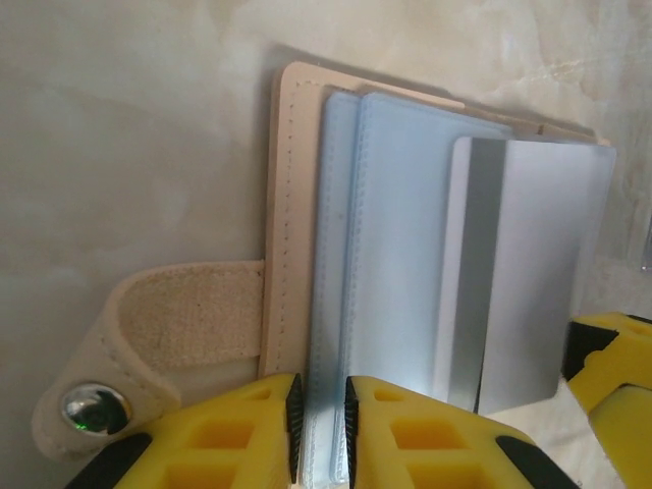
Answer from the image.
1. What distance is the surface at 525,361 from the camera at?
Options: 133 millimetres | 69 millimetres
133 millimetres
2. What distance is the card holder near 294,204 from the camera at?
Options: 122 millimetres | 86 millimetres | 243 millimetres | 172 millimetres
86 millimetres
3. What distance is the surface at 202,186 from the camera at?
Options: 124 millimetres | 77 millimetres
77 millimetres
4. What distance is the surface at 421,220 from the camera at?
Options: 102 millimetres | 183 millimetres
102 millimetres
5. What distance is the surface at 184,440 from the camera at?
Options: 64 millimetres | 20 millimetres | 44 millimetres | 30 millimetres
64 millimetres
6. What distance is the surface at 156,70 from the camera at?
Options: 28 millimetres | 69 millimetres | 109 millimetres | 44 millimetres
69 millimetres
